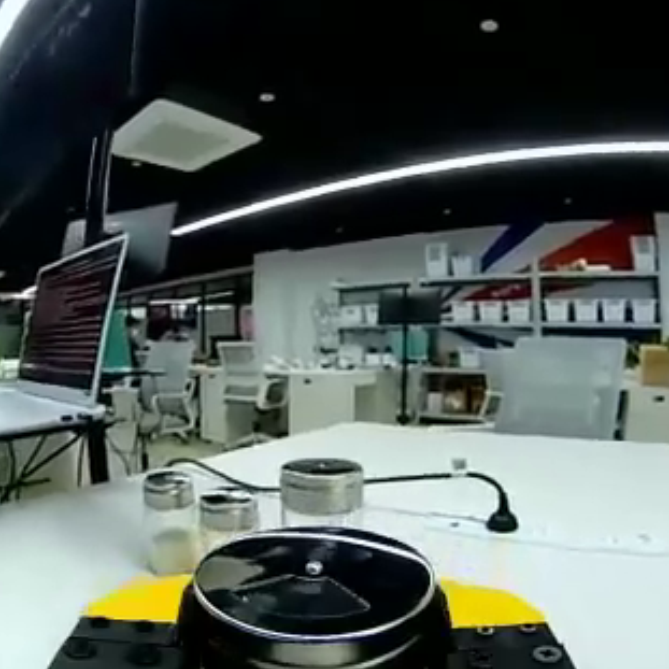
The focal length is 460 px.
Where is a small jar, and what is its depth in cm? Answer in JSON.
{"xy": [323, 487], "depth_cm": 27.6}
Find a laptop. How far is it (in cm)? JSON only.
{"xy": [78, 334], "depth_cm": 61.0}
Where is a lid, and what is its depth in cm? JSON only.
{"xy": [164, 487], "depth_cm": 36.5}
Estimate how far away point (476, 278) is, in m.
5.025
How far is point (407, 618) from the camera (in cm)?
8.0
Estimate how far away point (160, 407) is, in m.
2.677
